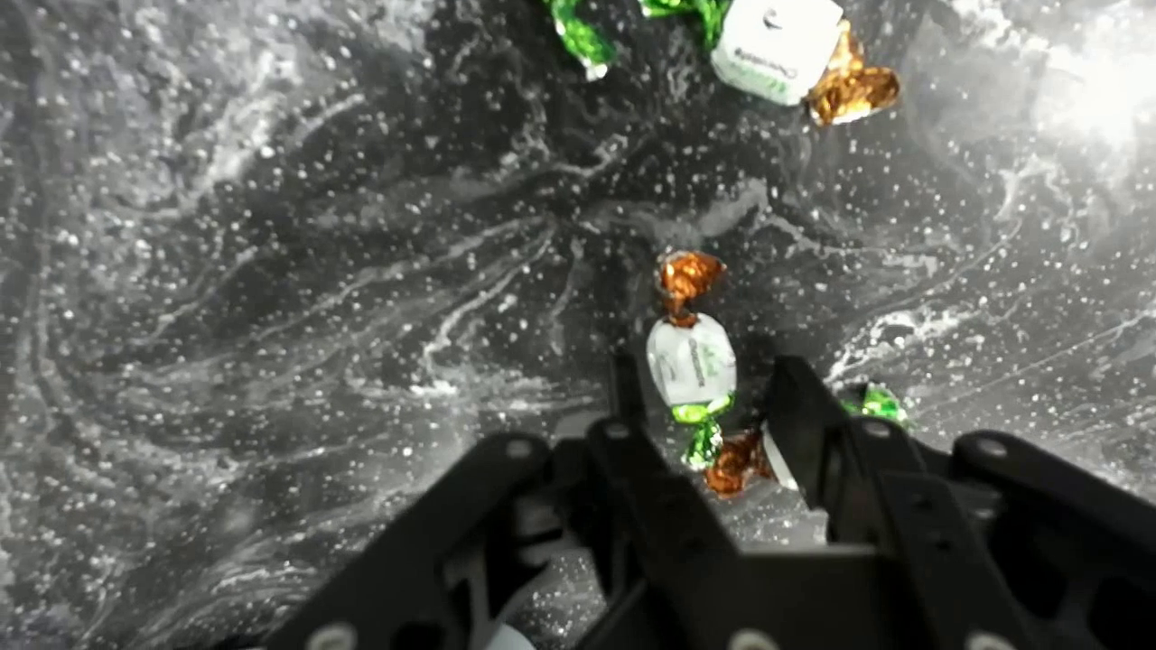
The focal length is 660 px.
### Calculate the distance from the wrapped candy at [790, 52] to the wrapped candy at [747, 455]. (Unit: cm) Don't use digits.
eleven centimetres

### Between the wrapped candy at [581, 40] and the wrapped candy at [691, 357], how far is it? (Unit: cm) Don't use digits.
eight centimetres

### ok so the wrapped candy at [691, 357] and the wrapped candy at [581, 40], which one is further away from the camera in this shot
the wrapped candy at [691, 357]

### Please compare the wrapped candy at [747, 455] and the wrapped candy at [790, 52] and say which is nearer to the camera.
the wrapped candy at [790, 52]

